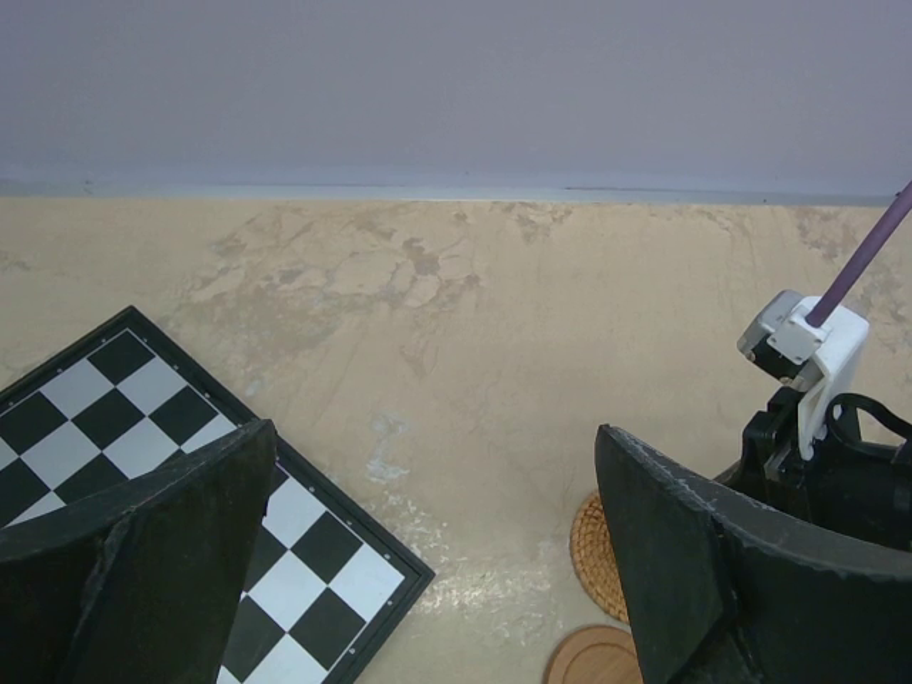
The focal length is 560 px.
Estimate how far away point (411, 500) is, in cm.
41.9
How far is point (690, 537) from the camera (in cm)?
9.0
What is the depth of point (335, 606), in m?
0.36
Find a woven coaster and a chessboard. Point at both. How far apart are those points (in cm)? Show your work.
Woven coaster: at (590, 542), depth ≈ 42.0 cm
Chessboard: at (121, 405), depth ≈ 39.7 cm
Difference in the image plane ≈ 35.9 cm
Depth difference = 42.0 − 39.7 = 2.3 cm
Total distance = √(difference in the image plane² + depth difference²) = √(35.9² + 2.3²) = 36.0 cm
